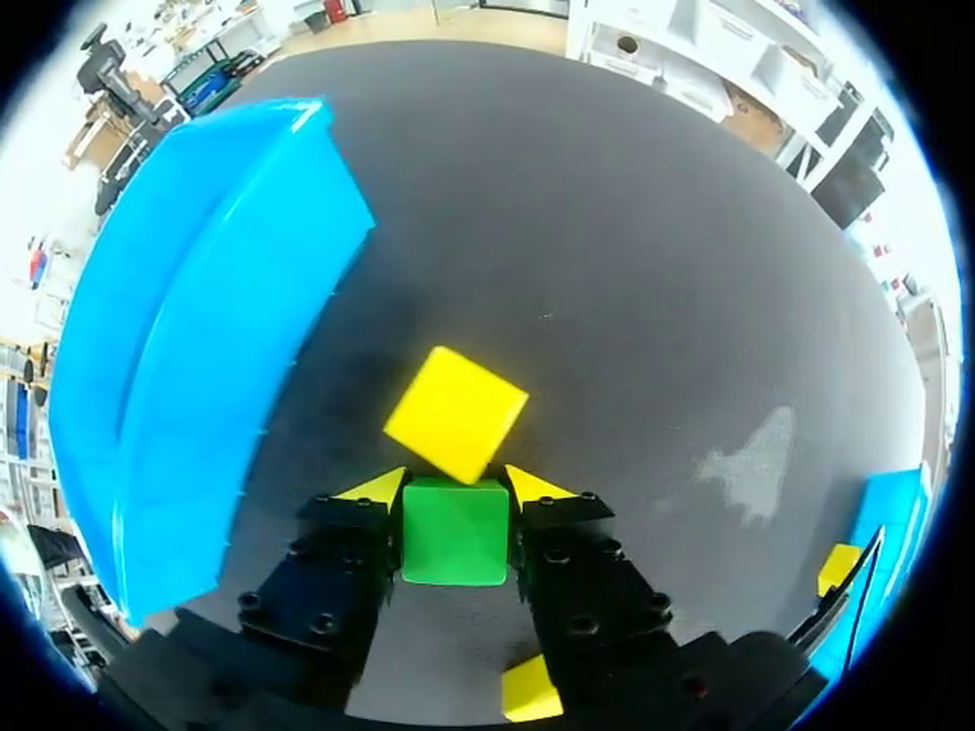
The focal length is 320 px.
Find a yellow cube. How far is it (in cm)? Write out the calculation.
Location: (457, 413)
Endpoints: (410, 385), (502, 443)
Size in the image = sqrt((502 - 410)**2 + (443 - 385)**2) = 109 px
Physical size ~ 2.9 cm
Distance from the camera = focal length * physical size / size in the image = 320 * 2.9 / 109 = 8.5 cm
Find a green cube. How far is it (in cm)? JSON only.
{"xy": [454, 532], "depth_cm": 8.6}
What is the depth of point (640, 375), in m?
0.11
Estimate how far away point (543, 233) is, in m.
0.13
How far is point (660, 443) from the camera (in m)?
0.10
